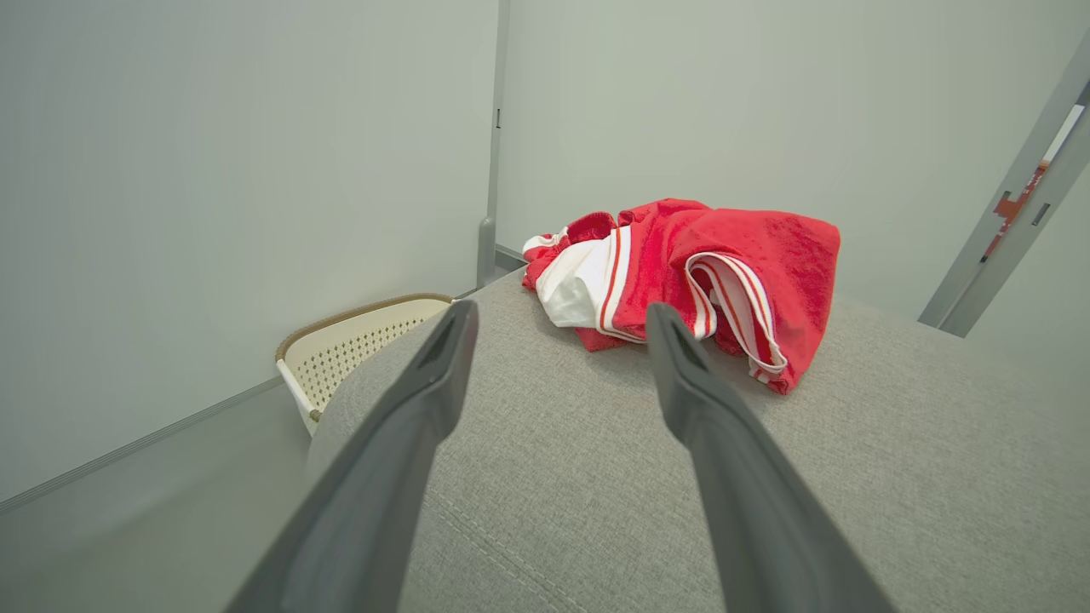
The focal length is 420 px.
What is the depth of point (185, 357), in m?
0.516
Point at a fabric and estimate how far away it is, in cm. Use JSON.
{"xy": [937, 452], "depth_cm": 26.9}
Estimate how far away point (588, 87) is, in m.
0.862
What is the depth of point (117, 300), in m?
0.437
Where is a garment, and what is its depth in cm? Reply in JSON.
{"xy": [736, 265], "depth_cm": 27.3}
